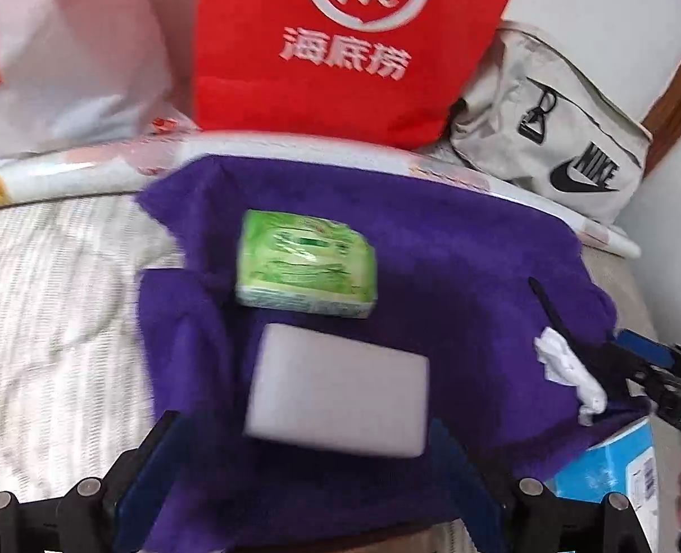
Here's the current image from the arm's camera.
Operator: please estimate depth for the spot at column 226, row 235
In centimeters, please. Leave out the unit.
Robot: 17.7
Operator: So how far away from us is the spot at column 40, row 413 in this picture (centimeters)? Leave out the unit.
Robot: 11.9
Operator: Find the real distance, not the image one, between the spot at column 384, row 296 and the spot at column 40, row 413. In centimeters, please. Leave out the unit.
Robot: 21.6
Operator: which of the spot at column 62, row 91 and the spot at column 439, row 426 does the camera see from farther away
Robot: spot at column 62, row 91
